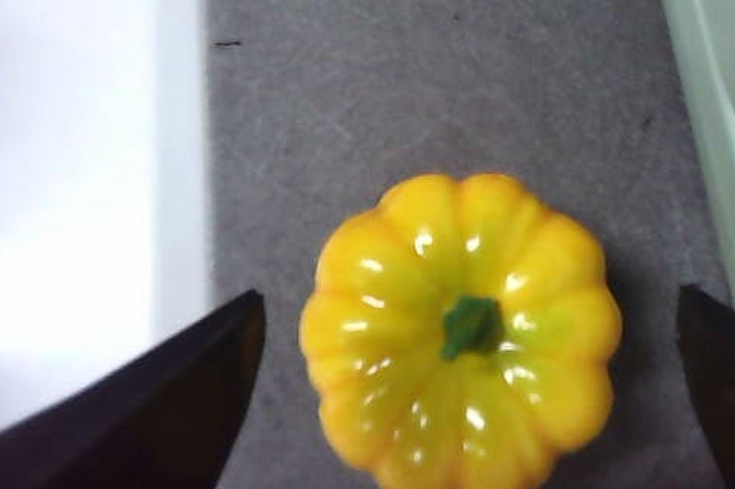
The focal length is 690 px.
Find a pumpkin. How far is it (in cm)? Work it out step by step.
Position in the image: (462, 337)
Edge pixels: (300, 344), (620, 338)
Size in the image = sqrt((620 - 300)^2 + (344 - 338)^2) = 320 px
Real size: about 7.3 cm
Distance from the camera = focal length * real size / size in the image = 690 * 7.3 / 320 = 15.7 cm
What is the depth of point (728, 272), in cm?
18.1
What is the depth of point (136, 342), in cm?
20.8
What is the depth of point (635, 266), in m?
0.213
